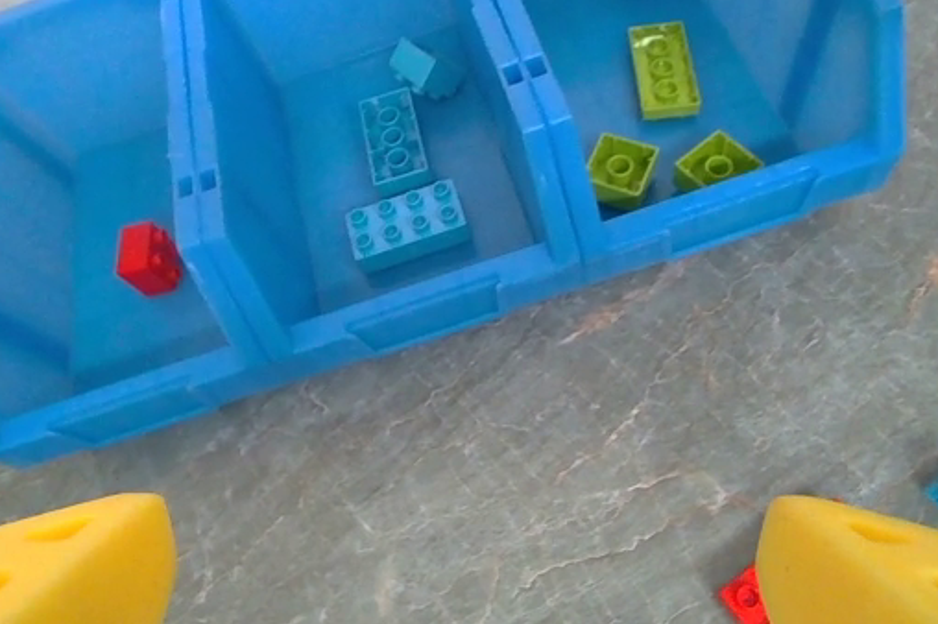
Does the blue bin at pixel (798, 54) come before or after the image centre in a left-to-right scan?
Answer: after
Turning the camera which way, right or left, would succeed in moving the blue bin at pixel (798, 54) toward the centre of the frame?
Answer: right
